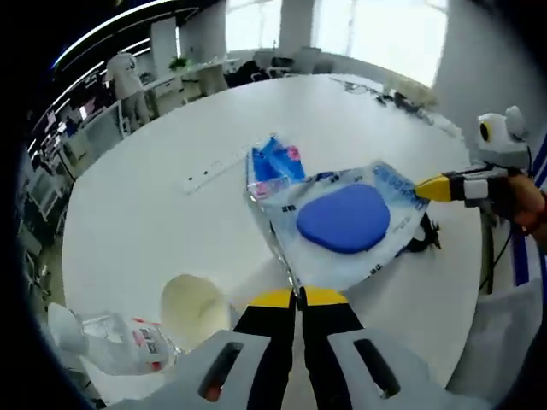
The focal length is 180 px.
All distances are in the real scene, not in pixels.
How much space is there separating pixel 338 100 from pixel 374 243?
73.4 cm

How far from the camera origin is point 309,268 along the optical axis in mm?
141

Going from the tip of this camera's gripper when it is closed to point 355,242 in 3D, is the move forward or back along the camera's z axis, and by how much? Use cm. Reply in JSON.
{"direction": "forward", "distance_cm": 3.3}

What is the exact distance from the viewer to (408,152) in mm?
446

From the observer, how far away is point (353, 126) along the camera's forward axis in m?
0.502

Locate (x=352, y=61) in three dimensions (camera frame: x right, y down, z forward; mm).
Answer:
(775, -1865, 1609)

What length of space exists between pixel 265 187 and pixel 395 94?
1020 mm

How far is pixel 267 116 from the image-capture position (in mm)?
507

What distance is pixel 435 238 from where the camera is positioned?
0.799ft

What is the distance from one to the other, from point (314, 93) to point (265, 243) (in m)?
0.758

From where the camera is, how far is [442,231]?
27.6 cm

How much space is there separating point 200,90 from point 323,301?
3.763 metres

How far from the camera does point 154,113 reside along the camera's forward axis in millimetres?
1803

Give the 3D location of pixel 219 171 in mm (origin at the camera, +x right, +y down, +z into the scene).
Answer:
(-144, -79, 340)

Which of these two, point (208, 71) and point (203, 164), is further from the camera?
point (208, 71)

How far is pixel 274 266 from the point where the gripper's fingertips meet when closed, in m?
0.101

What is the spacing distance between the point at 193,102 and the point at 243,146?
534 mm

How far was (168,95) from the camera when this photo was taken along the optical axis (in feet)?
5.772

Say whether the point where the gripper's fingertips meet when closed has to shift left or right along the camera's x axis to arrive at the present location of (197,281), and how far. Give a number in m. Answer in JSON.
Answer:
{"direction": "left", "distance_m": 0.079}

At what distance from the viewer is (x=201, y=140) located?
41.7 centimetres

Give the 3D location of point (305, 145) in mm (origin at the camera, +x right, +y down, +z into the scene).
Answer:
(35, -152, 408)

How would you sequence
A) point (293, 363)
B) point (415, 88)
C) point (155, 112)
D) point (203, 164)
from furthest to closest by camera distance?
point (155, 112), point (415, 88), point (203, 164), point (293, 363)

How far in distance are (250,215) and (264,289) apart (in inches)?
4.67

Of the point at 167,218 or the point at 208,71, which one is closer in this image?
the point at 167,218

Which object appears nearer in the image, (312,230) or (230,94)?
(312,230)

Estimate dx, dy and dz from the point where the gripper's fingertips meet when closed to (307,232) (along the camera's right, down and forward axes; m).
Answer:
(0.017, -0.031, 0.036)

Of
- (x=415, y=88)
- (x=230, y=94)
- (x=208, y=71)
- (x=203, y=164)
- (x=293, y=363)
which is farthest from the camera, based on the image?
(x=208, y=71)
